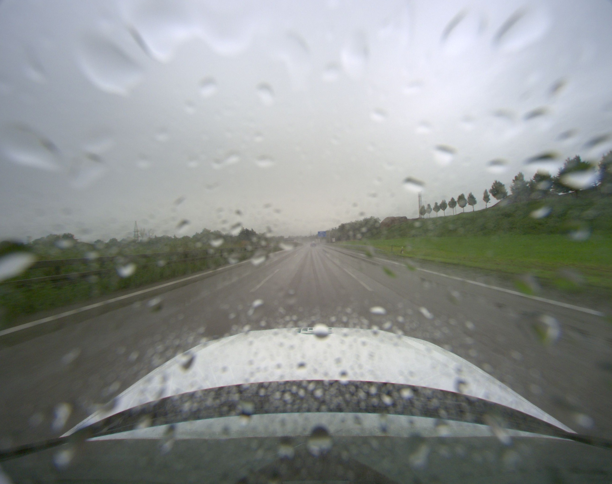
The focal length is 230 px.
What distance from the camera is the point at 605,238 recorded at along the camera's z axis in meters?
19.6

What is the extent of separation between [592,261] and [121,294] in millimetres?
20248

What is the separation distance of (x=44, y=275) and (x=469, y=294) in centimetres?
1217

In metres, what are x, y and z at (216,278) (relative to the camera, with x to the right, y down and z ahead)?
(-4.11, 1.64, 10.00)

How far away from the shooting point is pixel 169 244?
1242 centimetres

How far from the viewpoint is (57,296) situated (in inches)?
236

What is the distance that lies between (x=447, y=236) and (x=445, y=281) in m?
45.2

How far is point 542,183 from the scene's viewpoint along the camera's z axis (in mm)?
36968

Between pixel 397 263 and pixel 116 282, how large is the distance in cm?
1468

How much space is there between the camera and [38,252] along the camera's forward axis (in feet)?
20.2

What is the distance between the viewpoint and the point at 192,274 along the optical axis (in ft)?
38.4

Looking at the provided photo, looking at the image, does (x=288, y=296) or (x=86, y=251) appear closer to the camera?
(x=288, y=296)

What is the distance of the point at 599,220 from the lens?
23.9 meters

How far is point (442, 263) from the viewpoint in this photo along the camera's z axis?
15671 millimetres

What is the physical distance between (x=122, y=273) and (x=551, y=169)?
183ft

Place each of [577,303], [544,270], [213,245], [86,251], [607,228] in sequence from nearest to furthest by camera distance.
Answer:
[577,303], [86,251], [544,270], [213,245], [607,228]

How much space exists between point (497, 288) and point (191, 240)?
15314 millimetres

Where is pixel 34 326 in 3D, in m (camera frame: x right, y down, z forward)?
(-5.32, 1.63, 4.42)

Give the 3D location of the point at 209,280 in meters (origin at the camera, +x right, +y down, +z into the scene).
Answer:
(-4.18, 1.63, 9.52)

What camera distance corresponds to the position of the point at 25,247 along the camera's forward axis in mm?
5991

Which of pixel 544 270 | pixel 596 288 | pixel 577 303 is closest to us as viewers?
pixel 577 303

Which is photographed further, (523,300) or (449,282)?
(449,282)

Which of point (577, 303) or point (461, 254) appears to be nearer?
point (577, 303)
